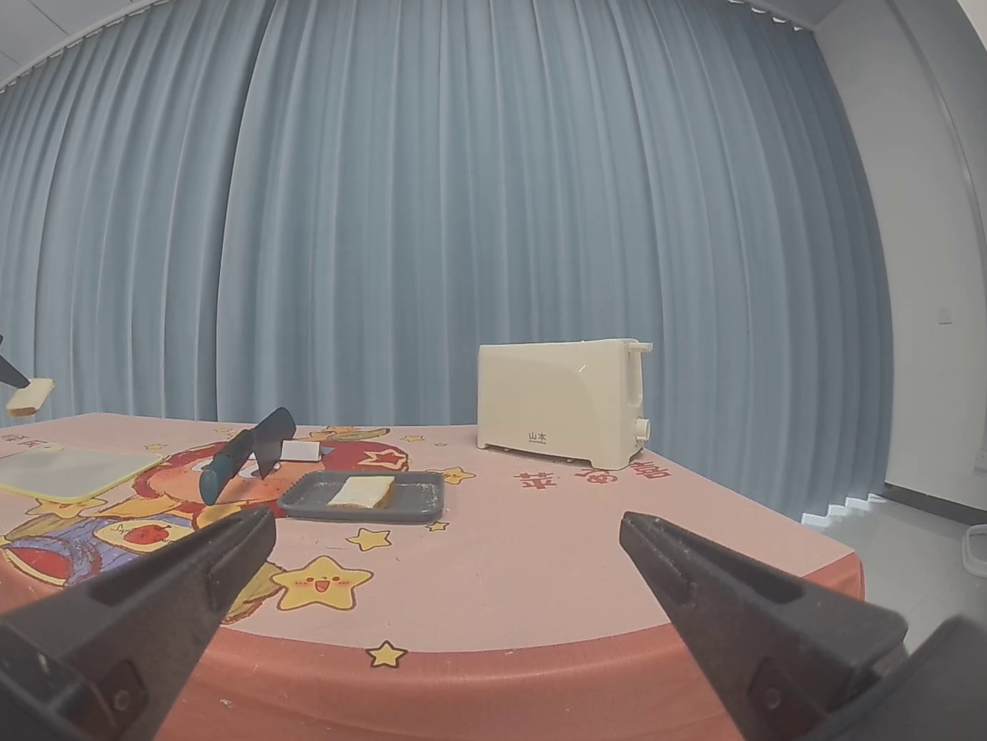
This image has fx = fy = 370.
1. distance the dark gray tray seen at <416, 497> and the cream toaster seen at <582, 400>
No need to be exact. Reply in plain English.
Best guess: 23cm.
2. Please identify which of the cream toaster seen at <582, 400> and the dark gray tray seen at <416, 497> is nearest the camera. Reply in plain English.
The dark gray tray sits closer.
